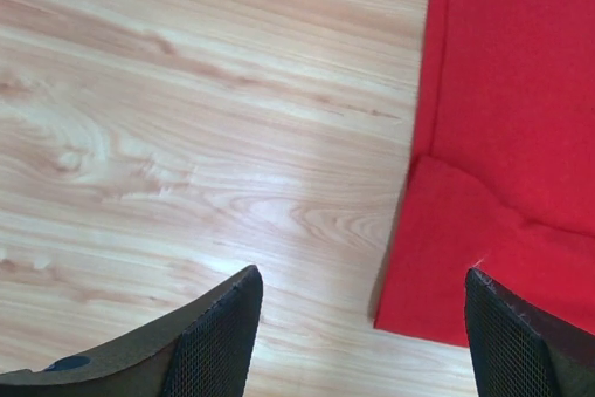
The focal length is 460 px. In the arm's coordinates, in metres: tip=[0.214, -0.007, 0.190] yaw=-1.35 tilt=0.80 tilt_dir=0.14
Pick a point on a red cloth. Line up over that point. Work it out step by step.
Red cloth: at (572, 168)
Going straight down, the gripper lands at: (343, 231)
Error right in the picture ≈ 0.171 m
Error up in the picture ≈ 0.049 m
Picture right, in the arm's axes = (cos(yaw), sin(yaw)) = (cos(-1.35), sin(-1.35)) = (0.219, -0.976)
Picture up, in the arm's axes = (-sin(yaw), cos(yaw)) = (0.976, 0.219)
Move = error right × picture right + error up × picture up = 0.171 × (0.219, -0.976) + 0.049 × (0.976, 0.219) = (0.085, -0.156) m
Goal = tip + move = (0.214, -0.007) + (0.085, -0.156) = (0.299, -0.163) m
Distance to move = √(0.085² + (-0.156)²) = 0.178 m
Lined up already (within 0.02 m)? 0.178 ≥ 0.02, so no
